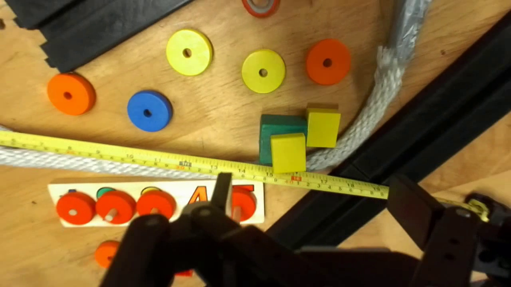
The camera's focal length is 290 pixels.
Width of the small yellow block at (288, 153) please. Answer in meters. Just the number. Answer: 0.028
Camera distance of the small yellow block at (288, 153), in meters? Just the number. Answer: 0.241
